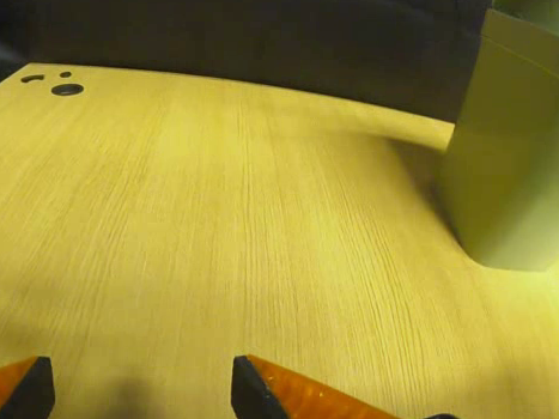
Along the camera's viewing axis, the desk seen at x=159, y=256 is 12.3 inches out.
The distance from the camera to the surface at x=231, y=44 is 23.8 inches.
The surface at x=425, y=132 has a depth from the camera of 29.0 inches.
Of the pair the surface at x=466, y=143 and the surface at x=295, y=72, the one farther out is the surface at x=295, y=72.
